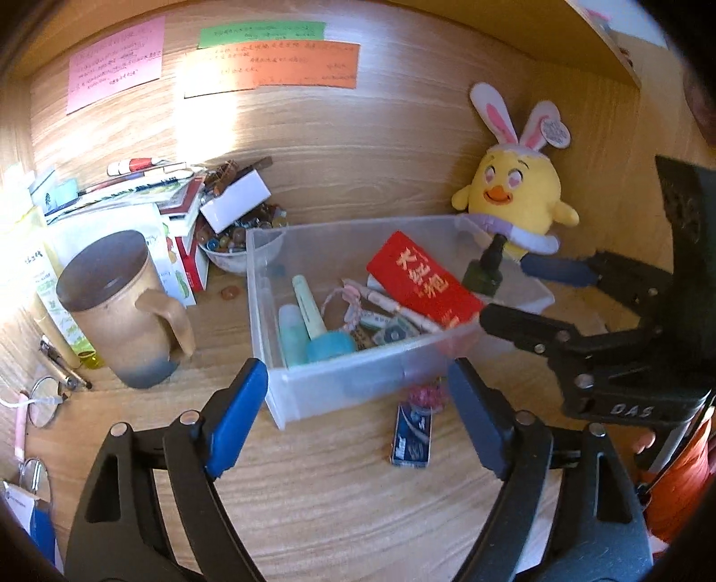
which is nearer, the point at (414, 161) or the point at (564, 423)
point at (564, 423)
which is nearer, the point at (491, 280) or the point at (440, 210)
point at (491, 280)
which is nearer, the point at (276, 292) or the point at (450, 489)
point at (450, 489)
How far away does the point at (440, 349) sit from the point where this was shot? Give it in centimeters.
18.5
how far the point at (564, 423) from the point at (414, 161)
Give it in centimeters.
39.0
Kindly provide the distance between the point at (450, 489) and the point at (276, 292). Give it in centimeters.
25.0
